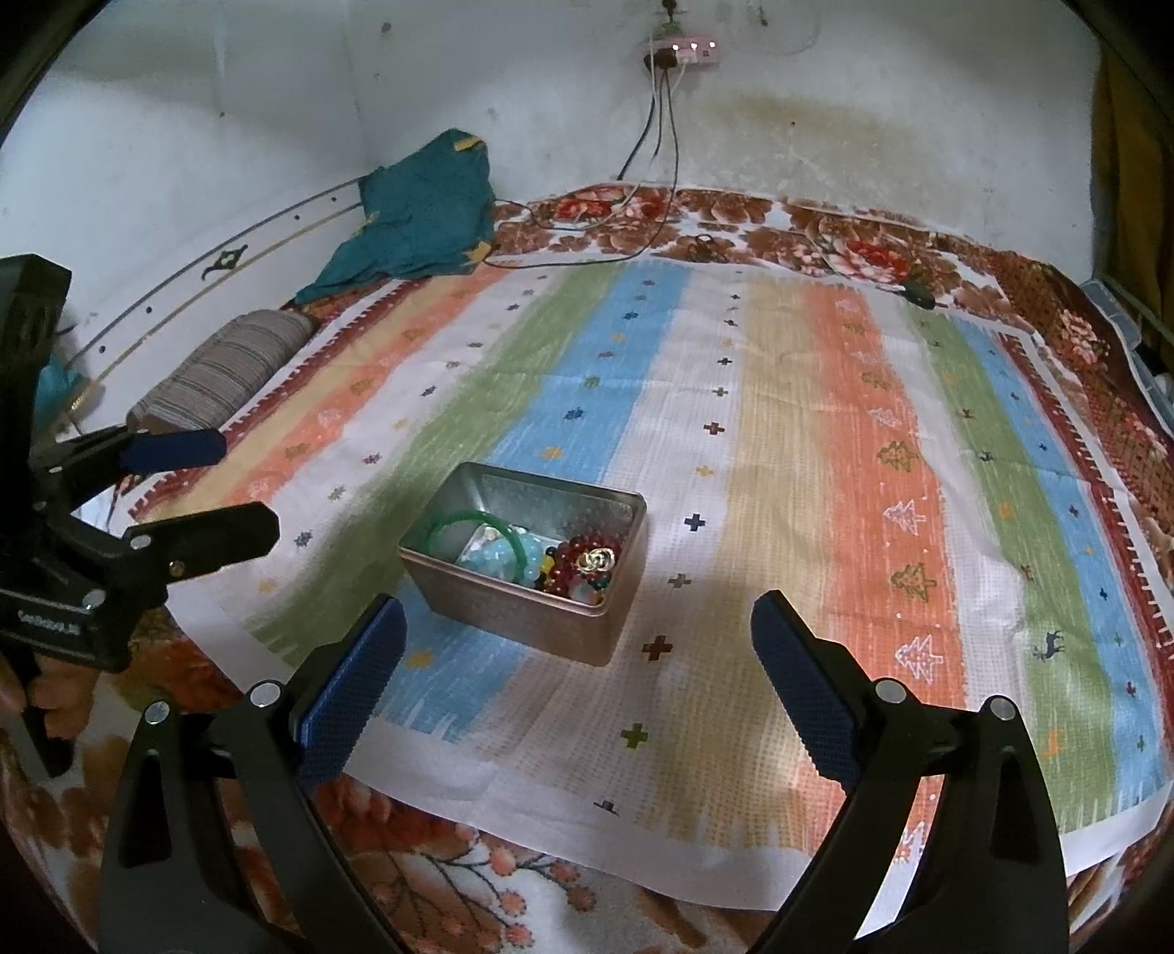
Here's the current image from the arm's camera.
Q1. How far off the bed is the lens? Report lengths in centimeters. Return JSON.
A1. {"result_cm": 27.5}

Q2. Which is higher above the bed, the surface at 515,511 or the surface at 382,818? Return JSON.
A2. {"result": "surface at 382,818"}

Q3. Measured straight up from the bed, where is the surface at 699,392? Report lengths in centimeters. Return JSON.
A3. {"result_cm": 0.0}

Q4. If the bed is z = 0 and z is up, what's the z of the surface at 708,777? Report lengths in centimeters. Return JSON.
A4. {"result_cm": 1.5}

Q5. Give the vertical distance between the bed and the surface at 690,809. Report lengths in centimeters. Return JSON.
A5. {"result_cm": 1.9}

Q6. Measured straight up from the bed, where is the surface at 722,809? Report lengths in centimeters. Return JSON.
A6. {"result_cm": 1.7}

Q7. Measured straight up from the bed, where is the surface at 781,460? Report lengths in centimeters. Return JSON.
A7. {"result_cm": 0.0}

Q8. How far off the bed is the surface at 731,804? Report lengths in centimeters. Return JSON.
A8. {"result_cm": 1.5}

